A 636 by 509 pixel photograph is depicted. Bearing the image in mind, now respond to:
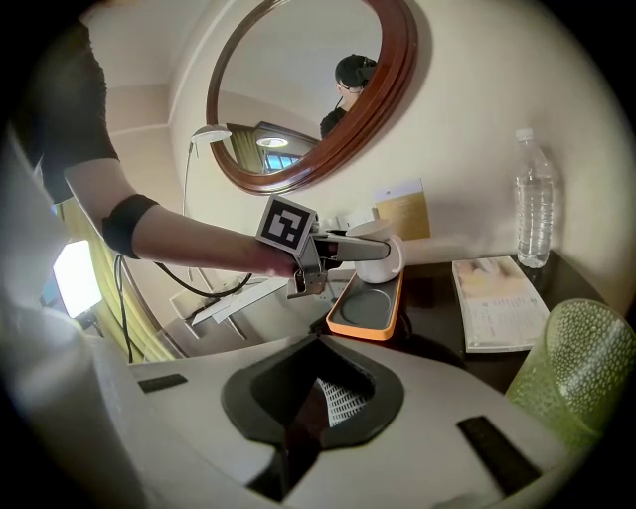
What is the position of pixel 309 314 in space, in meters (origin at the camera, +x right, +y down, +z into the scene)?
(-0.022, 0.107, 0.274)

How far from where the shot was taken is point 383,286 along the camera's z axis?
0.243 meters

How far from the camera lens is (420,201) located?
25.2 cm

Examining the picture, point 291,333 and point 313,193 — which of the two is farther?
point 313,193

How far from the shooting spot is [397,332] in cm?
17.2

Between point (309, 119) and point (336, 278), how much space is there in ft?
1.296

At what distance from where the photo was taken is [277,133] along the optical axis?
1.104 feet

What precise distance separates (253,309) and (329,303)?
20.6 cm

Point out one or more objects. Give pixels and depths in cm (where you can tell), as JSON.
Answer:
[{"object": "whole round mirror", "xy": [309, 94]}, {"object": "tray", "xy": [365, 333], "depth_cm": 17.9}]

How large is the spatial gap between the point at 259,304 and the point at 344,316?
0.257 metres

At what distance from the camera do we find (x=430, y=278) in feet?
0.782

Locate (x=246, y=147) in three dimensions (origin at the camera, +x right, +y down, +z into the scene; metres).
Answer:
(-0.252, -0.376, 0.413)

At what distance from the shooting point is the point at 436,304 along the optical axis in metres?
0.183

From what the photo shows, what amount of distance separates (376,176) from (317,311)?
295 mm

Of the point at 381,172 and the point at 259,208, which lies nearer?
the point at 381,172

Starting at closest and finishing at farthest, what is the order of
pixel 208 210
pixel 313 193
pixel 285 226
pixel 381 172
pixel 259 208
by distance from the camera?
1. pixel 285 226
2. pixel 381 172
3. pixel 313 193
4. pixel 259 208
5. pixel 208 210

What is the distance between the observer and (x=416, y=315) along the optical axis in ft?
0.600

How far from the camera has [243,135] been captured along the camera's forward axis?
0.402m
